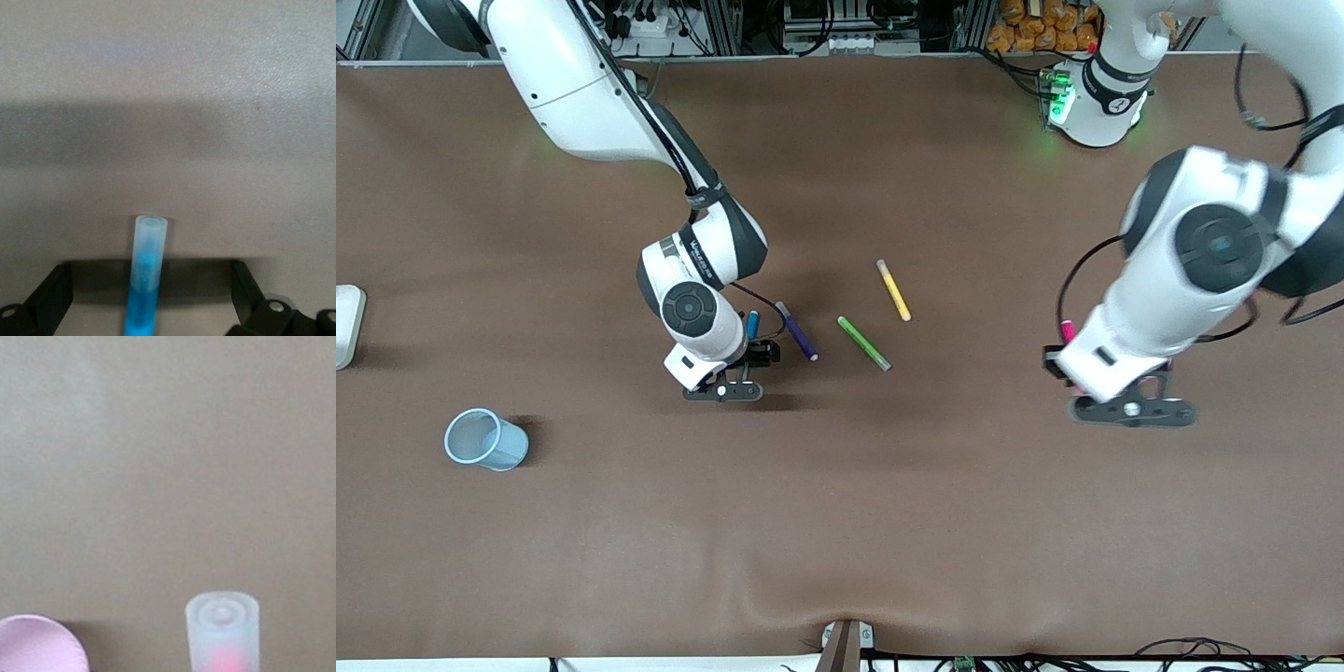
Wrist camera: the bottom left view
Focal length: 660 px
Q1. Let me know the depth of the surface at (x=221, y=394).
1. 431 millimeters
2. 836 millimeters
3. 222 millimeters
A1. 1.

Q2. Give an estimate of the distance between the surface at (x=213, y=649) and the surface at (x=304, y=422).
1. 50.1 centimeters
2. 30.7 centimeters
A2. 2.

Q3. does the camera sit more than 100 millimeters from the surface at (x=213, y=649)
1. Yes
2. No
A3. 1.

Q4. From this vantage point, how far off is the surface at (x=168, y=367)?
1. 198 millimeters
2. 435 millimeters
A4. 2.

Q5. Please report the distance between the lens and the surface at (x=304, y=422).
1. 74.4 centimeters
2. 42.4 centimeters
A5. 2.

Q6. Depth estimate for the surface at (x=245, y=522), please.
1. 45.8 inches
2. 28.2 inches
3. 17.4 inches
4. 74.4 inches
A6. 3.

